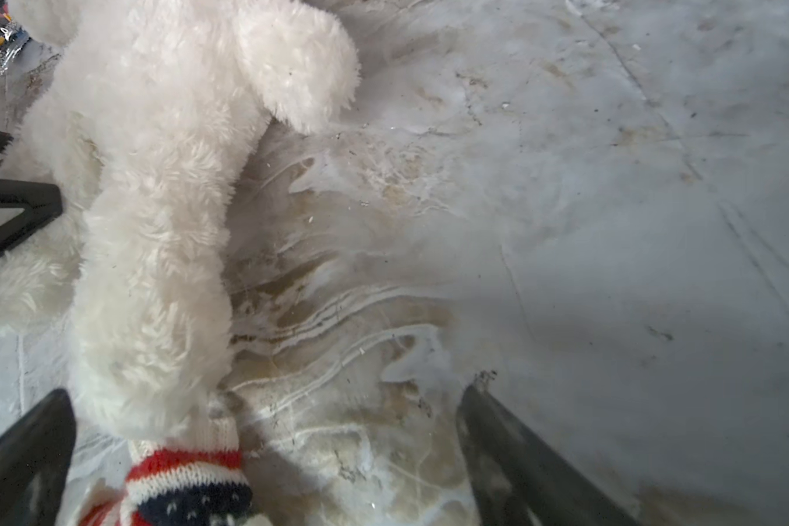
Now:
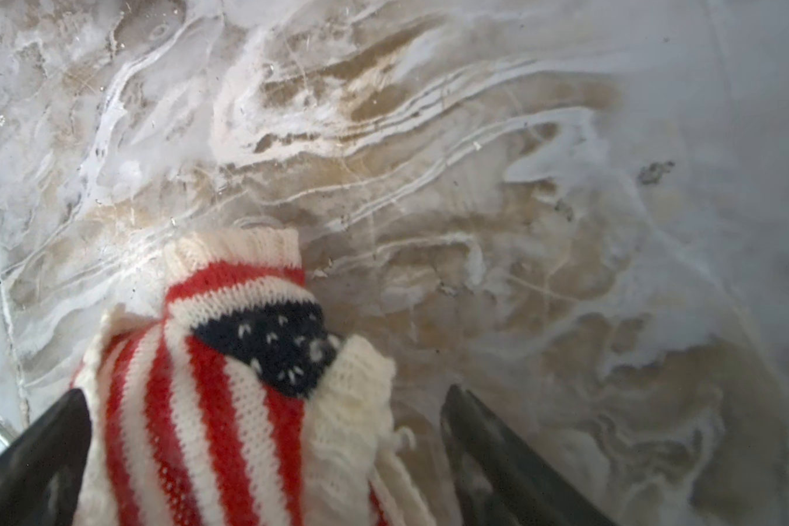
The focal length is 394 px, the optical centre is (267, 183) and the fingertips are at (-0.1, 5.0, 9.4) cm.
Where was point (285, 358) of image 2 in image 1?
out of view
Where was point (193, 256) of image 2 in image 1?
[144, 445]
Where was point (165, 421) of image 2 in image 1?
out of view
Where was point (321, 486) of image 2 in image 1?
out of view
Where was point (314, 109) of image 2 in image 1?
[252, 316]
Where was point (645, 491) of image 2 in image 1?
out of view
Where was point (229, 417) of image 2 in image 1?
out of view
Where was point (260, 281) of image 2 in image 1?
[189, 467]
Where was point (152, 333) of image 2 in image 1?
[116, 506]
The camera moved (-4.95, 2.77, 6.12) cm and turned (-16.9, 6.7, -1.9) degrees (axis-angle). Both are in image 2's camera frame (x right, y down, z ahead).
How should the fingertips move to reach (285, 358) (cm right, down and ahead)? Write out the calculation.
Match in image 1: out of view, so can't triangulate
Depth by eye ≈ 10.0 cm
Right of the camera ≈ 0.5 cm
Down from the camera ≈ 4.1 cm
From the fingertips = (right, down, depth) − fingertips = (0.5, 4.1, 10.0) − (-0.1, 5.0, 9.4) = (0.6, -0.9, 0.6) cm
Would closing now pinch that exact spot? maybe
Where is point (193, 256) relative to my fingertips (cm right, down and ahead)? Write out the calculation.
Match in image 1: (144, 445)
Lens distortion: small
Without the rotation = (144, 445) rotated by (16.9, -6.7, 1.9) degrees = (105, 304)
Disparity in x = 105 − 193 = -88 px
Pixels from centre = 105 − 267 = -162 px
Depth = (focal length × move right − pixels from centre × move ahead) ÷ disparity = (394 × (-4.95) − (-162) × 6.12) ÷ (-88) = (-1950.3 − (-991.44)) ÷ (-88) = -958.86 ÷ (-88) = 10.9 cm
Right of the camera = (x − centre x) × depth ÷ focal length = (193 − 267) × 10.9 ÷ 394 = -2.0 cm
Down from the camera = (y − centre y) × depth ÷ focal length = (256 − 183) × 10.9 ÷ 394 = 2.0 cm
From the fingertips = (right, down, depth) − fingertips = (-2.0, 2.0, 10.9) − (-0.1, 5.0, 9.4) = (-1.9, -3.0, 1.5) cm
Would closing now pinch that exact spot? no
